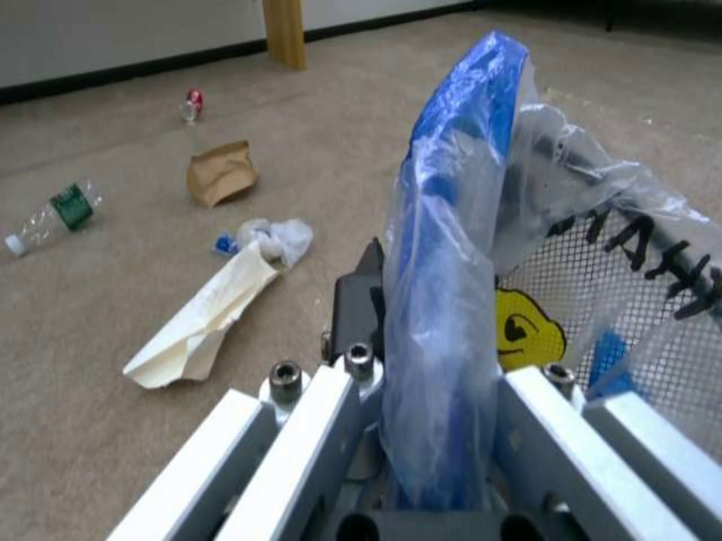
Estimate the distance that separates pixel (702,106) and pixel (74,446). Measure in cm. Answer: I'd say 167.1 cm.
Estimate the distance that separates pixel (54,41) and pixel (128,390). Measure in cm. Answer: I'd say 164.4 cm.
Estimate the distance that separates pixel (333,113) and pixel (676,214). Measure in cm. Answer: I'd say 116.1 cm.
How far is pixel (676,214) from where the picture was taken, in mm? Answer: 163 mm, roughly.
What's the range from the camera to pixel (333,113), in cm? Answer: I'd estimate 123.6 cm.
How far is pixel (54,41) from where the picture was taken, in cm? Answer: The camera is 152.4 cm from pixel (54,41).
